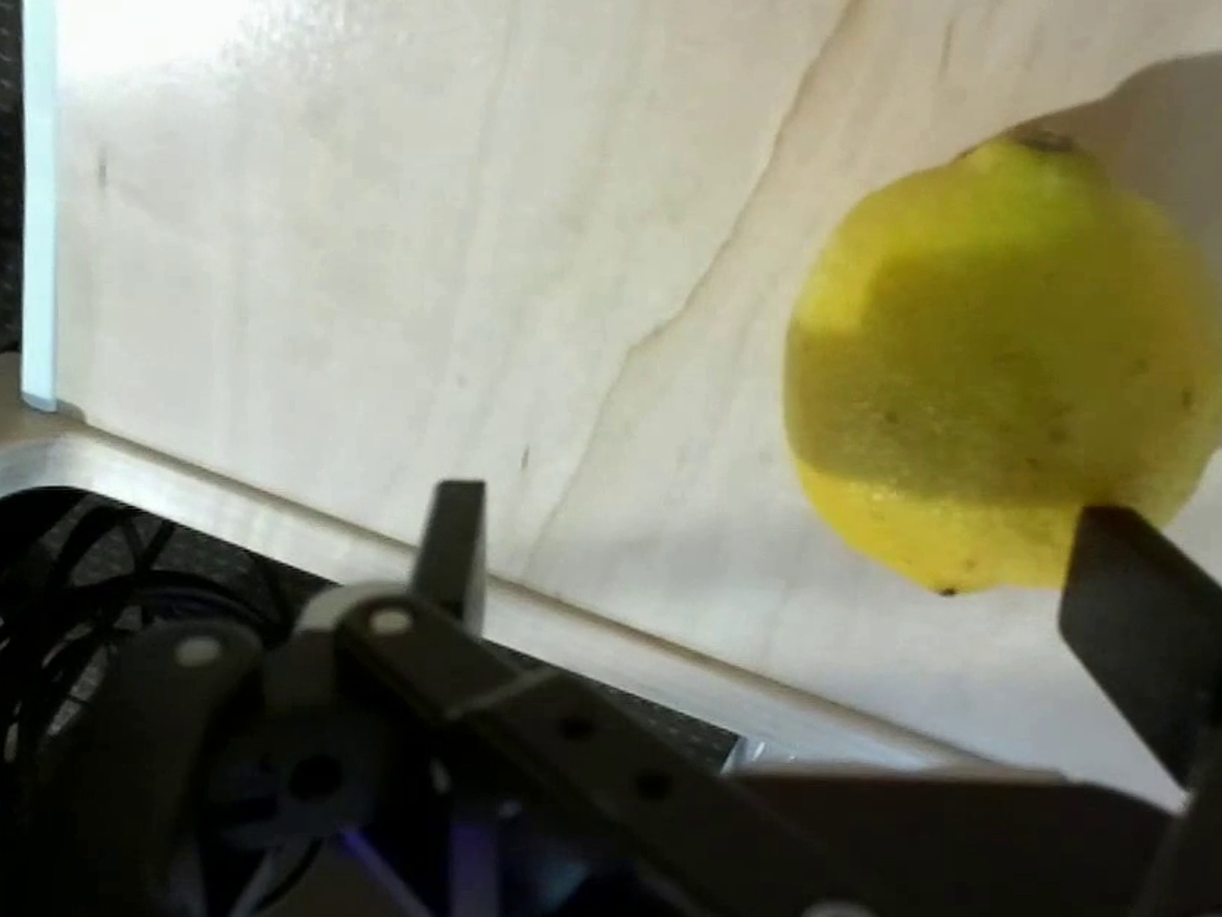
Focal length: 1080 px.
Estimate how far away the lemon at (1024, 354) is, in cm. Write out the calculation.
Real size ≈ 6.9 cm
Edge pixels: (803, 485), (1198, 253)
Size in pixels = sqrt((1198 - 803)^2 + (485 - 253)^2) = 458 px
Distance = focal length * real size / size in pixels = 1080 * 6.9 / 458 = 16.3 cm
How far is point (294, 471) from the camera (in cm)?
27.1
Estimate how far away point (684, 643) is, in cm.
27.3
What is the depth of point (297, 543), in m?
0.28
